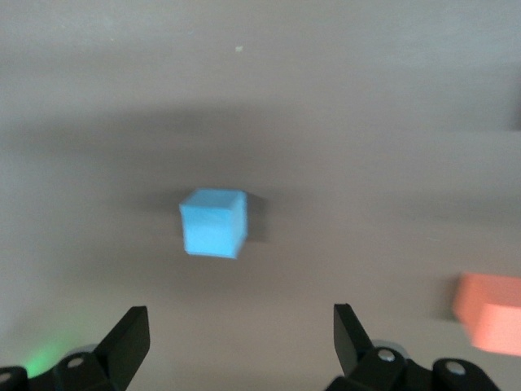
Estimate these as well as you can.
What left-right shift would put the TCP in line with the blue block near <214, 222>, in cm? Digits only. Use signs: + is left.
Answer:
+3.7
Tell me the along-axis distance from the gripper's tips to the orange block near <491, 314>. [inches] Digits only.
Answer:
6.1
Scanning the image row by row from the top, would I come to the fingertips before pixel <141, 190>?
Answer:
no
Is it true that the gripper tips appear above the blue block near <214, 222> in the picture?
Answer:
no
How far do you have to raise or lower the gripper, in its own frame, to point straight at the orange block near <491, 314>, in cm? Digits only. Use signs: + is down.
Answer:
+8.4
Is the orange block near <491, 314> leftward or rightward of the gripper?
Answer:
right
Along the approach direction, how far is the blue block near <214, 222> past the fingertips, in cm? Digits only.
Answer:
16.5
